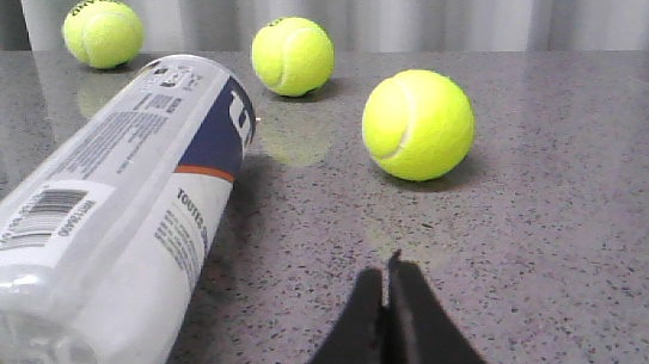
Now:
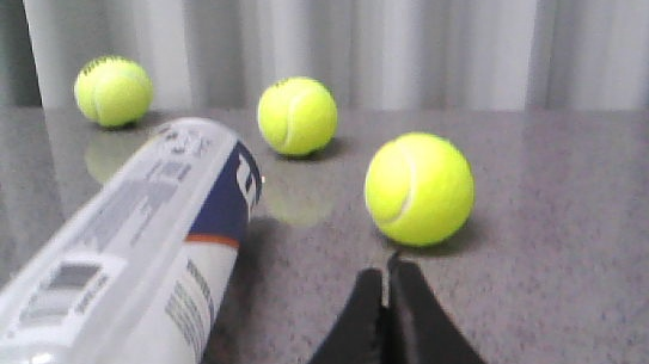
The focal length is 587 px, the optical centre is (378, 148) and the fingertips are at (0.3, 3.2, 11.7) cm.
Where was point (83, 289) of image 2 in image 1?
[67, 213]
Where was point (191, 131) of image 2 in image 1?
[182, 67]
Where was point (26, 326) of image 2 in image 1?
[8, 248]
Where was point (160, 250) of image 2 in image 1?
[149, 179]
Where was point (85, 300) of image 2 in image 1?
[69, 223]
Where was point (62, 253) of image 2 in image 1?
[46, 180]
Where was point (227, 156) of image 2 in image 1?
[219, 91]
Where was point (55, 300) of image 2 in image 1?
[38, 223]
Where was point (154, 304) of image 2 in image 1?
[143, 229]
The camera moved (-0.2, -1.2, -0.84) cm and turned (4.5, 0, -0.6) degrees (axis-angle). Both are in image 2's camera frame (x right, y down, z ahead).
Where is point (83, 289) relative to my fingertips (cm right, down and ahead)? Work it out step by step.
Match in image 1: (67, 213)
Lens distortion: small
With the camera's turn undone = (67, 213) rotated by (-4.5, 0, 0.6) degrees = (62, 257)
Disparity in y = 257 - 289 = -32 px
Pixels from centre = 257 - 148 = 109 px
Depth = (focal length · move down - pixels from centre · move ahead) / disparity = (587 · (-1.2) - 109 · (-0.84)) / (-32) = (-704.4 - (-91.56)) / (-32) = -612.84 / (-32) = 19.2 cm
Right of the camera = (x - centre x) · depth / focal length = (83 - 378) · 19.2 / 587 = -9.6 cm
Down from the camera = (y - centre y) · depth / focal length = (289 - 148) · 19.2 / 587 = 4.6 cm
From the fingertips = (right, down, depth) - fingertips = (-9.6, 4.6, 19.2) - (0.3, 3.2, 11.7) = (-9.9, 1.4, 7.5) cm
Between the fingers? no
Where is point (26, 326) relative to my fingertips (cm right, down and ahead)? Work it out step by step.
Match in image 1: (8, 248)
Lens distortion: small
With the camera's turn undone = (8, 248) rotated by (-4.5, 0, 0.6) degrees = (1, 292)
Disparity in y = 292 - 326 = -34 px
Pixels from centre = 292 - 148 = 144 px
Depth = (focal length · move down - pixels from centre · move ahead) / disparity = (587 · (-1.2) - 144 · (-0.84)) / (-34) = (-704.4 - (-120.96)) / (-34) = -583.44 / (-34) = 17.2 cm
Right of the camera ≈ -10.2 cm
Down from the camera ≈ 5.1 cm
From the fingertips = (right, down, depth) - fingertips = (-10.2, 5.1, 17.2) - (0.3, 3.2, 11.7) = (-10.5, 1.9, 5.5) cm
Between the fingers? no
